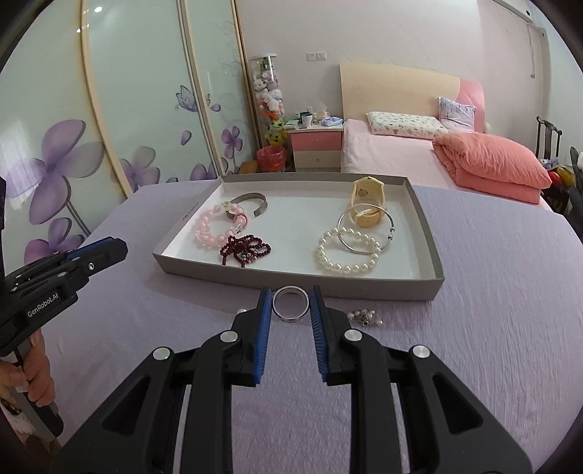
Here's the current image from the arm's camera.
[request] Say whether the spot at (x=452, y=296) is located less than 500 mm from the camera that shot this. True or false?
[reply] True
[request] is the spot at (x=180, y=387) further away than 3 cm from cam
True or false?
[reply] True
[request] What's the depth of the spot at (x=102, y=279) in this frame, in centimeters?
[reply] 26.9 cm
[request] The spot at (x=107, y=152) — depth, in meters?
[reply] 0.641 m
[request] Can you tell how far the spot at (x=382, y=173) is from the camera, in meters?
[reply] 1.033 m
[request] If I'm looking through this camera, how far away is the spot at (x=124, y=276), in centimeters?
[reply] 27.1 cm
